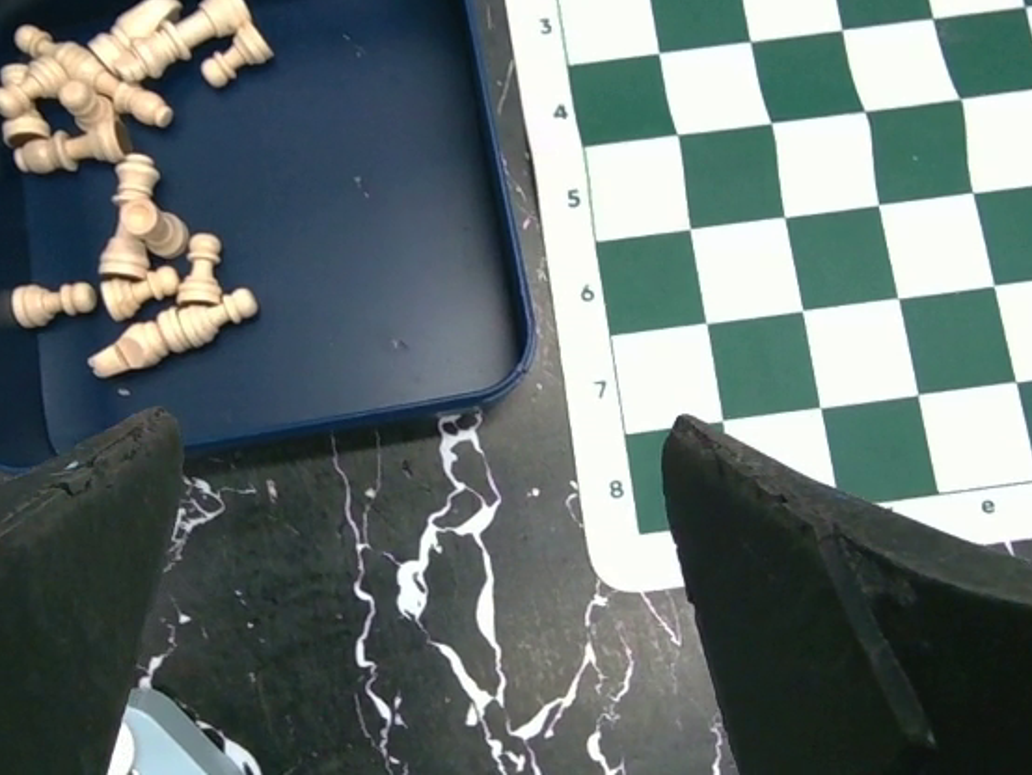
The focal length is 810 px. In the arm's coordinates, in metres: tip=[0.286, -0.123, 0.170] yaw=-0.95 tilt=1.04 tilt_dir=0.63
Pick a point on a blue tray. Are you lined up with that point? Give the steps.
Blue tray: at (328, 161)
Where the gripper would land if it went straight down: (433, 452)
Error right in the picture ≈ -0.040 m
Error up in the picture ≈ 0.114 m
Picture right, in the arm's axes = (cos(yaw), sin(yaw)) = (cos(-0.95), sin(-0.95)) = (0.582, -0.813)
Picture up, in the arm's axes = (-sin(yaw), cos(yaw)) = (0.813, 0.582)
Move = error right × picture right + error up × picture up = -0.040 × (0.582, -0.813) + 0.114 × (0.813, 0.582) = (0.069, 0.099) m
Target = tip + move = (0.286, -0.123) + (0.069, 0.099) = (0.355, -0.024) m
Length of the move = √(0.069² + 0.099²) = 0.121 m
Lined up (within 0.02 m)? 0.121 ≥ 0.02, so no
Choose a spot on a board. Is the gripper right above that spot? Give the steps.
Board: at (883, 140)
Where the gripper would land if it went straight down: (433, 452)
Error right in the picture ≈ 0.177 m
Error up in the picture ≈ 0.120 m
Picture right, in the arm's axes = (cos(yaw), sin(yaw)) = (cos(-0.95), sin(-0.95)) = (0.582, -0.813)
Picture up, in the arm's axes = (-sin(yaw), cos(yaw)) = (0.813, 0.582)
Move = error right × picture right + error up × picture up = 0.177 × (0.582, -0.813) + 0.120 × (0.813, 0.582) = (0.201, -0.074) m
Target = tip + move = (0.286, -0.123) + (0.201, -0.074) = (0.487, -0.197) m
Length of the move = √(0.201² + (-0.074)²) = 0.214 m
Lined up (within 0.02 m)? 0.214 ≥ 0.02, so no
